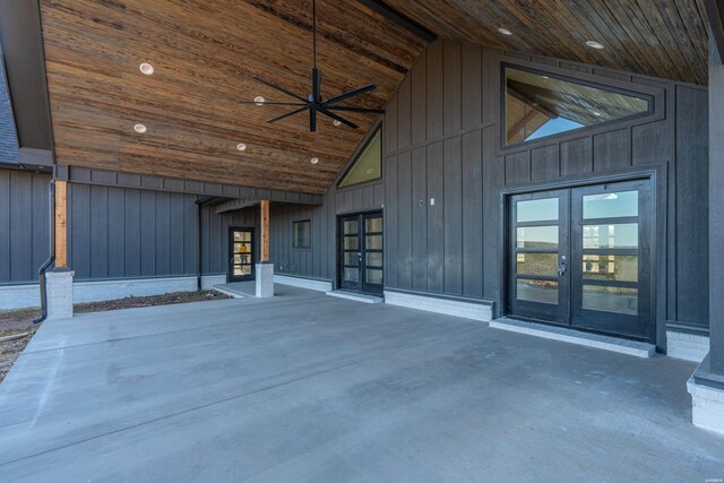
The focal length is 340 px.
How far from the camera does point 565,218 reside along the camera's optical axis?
4.74m

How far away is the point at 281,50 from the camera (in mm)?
5781

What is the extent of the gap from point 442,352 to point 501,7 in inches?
154

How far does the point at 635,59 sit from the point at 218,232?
1111 centimetres

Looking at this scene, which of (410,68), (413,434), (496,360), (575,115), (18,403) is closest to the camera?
(413,434)

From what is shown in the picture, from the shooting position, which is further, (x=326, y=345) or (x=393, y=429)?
(x=326, y=345)

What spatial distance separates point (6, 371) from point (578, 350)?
20.9 ft

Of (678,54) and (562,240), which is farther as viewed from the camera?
(562,240)

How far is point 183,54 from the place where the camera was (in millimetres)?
5297

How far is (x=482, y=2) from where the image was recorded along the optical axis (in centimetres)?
390

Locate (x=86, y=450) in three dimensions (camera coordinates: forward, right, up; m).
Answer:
(2.12, -1.69, -1.29)

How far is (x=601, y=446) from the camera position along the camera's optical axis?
2150 millimetres

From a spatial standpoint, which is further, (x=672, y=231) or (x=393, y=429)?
(x=672, y=231)

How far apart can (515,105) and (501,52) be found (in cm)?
86

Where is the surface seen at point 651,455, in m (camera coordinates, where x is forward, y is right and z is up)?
(2.05, 1.73, -1.28)

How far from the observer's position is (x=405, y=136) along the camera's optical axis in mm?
7172

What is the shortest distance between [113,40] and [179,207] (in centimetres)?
643

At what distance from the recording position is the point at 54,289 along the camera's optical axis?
19.4 ft

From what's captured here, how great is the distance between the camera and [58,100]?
521 centimetres

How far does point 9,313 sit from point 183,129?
5853mm

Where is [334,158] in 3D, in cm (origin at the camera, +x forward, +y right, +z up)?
(848, -68, 204)

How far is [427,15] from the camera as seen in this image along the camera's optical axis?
5.36 metres

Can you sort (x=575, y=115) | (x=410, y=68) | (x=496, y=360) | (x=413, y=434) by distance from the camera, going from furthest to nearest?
(x=410, y=68) > (x=575, y=115) > (x=496, y=360) > (x=413, y=434)
